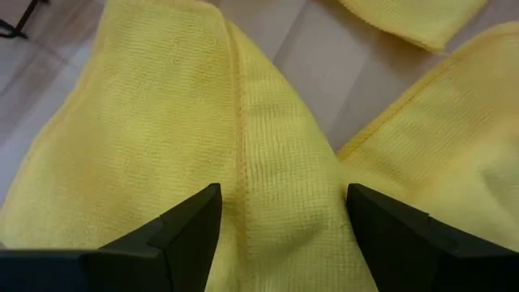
Teleop check — nudging the hand 4 cm forward, would it still be short of the yellow towel at pixel (426, 21)?
(A) No
(B) Yes
(B)
wrist camera: gripper needs up or down to point at the yellow towel at pixel (426, 21)?
(A) up
(B) down
(A)
Is the cloth at pixel (182, 117) less than 3 cm from the gripper's fingertips?
(A) Yes
(B) No
(B)
Should the TCP slide left or right to align with the yellow towel at pixel (426, 21)?
(A) left
(B) right
(B)
